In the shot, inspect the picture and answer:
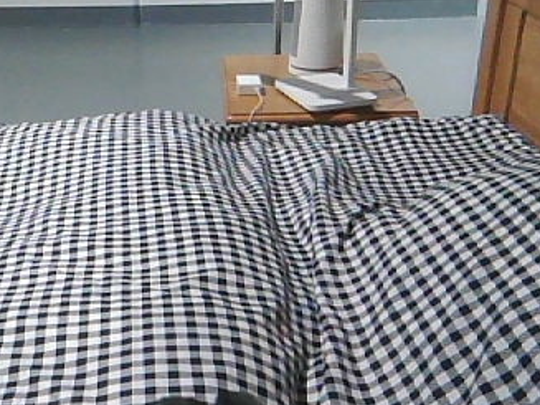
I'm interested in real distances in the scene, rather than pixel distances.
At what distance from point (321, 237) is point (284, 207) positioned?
136mm

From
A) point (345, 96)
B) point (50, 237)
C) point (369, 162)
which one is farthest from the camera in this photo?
point (345, 96)

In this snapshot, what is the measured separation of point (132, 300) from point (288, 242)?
0.28 metres

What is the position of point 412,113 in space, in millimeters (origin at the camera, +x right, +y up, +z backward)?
(294, 184, -1753)

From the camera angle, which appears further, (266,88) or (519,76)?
(266,88)

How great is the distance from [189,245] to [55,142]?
0.45 m

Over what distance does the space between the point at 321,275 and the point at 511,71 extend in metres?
0.77

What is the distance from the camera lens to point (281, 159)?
1300 mm

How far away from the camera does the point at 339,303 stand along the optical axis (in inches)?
34.82

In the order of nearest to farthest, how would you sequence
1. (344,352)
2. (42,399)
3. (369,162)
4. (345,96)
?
(42,399)
(344,352)
(369,162)
(345,96)

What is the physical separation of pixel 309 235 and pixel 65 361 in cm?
39.6

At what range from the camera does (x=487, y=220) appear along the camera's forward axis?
34.72 inches

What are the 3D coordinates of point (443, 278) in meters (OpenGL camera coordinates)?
(0.159, -0.071, -0.766)

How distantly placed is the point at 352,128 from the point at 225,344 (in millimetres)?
845

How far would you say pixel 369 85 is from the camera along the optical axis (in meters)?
1.90

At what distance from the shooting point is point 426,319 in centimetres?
75.0

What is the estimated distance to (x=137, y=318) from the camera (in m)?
0.77

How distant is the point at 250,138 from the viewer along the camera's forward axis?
1442 mm

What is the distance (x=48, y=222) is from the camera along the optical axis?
1.00 metres

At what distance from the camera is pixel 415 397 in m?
0.78

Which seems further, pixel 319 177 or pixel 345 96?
pixel 345 96

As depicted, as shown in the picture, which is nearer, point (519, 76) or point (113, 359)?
point (113, 359)

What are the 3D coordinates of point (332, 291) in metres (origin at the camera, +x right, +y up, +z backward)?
(0.070, -0.099, -0.907)
